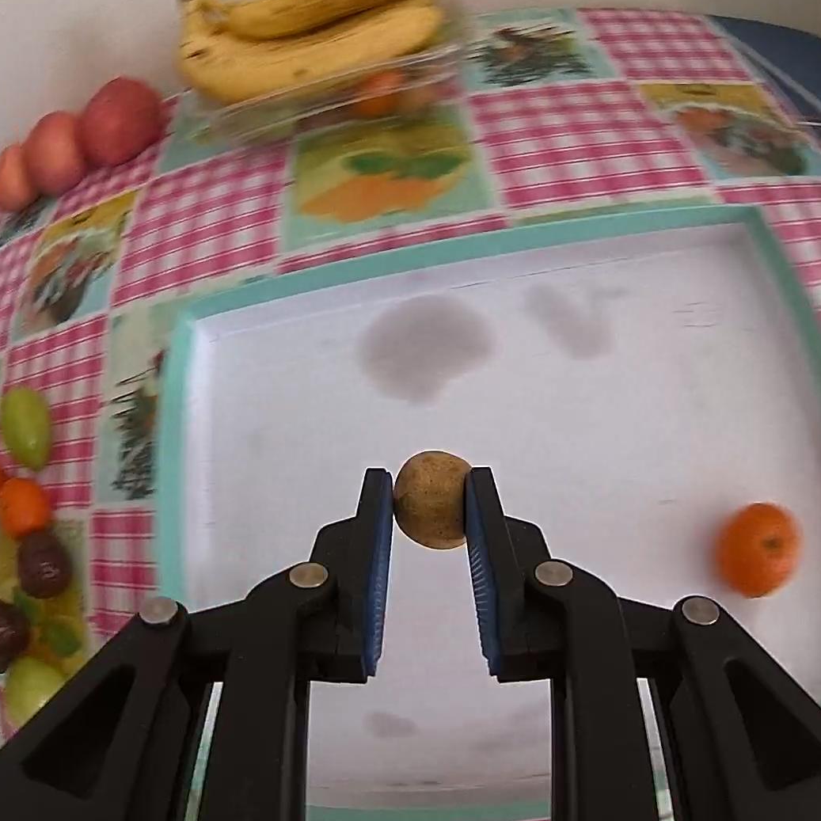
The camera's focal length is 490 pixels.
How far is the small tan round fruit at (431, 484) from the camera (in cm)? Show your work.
Real size ≈ 2.4 cm
Edge pixels: (426, 546), (434, 451)
Size in pixels = √((434 − 426)² + (546 − 451)²) = 95 px
Distance = focal length × real size / size in pixels = 490 × 2.4 / 95 = 12.4 cm
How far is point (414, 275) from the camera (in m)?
0.219
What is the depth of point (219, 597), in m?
0.183
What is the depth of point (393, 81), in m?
0.252
